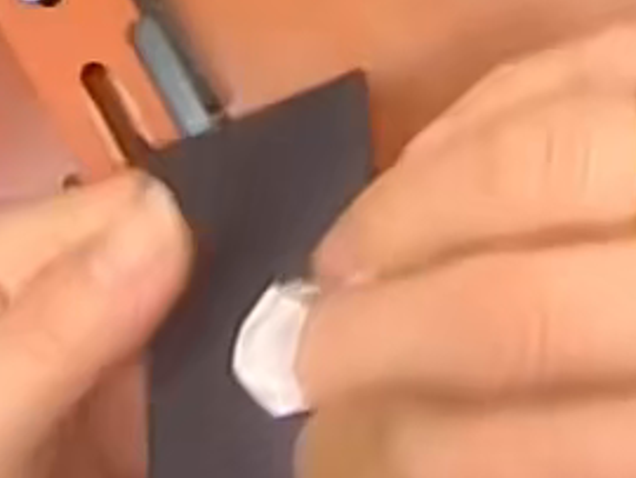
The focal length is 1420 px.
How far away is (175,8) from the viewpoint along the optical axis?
0.296m

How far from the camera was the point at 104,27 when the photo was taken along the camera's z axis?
29.5 centimetres

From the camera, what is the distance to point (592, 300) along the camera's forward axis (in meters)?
0.166

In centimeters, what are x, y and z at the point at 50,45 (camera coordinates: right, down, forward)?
(-5.5, -4.0, 29.5)

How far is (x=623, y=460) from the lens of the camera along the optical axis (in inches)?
6.09

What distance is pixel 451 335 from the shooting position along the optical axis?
0.175m

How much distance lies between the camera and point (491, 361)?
0.170m

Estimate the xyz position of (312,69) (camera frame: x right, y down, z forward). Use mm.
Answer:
(-1, -36, 299)

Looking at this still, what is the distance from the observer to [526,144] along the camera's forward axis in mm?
166

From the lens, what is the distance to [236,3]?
0.974 ft

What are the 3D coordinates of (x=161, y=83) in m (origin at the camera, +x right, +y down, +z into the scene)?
(-0.032, -0.032, 0.296)

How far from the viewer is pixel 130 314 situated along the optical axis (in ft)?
0.699
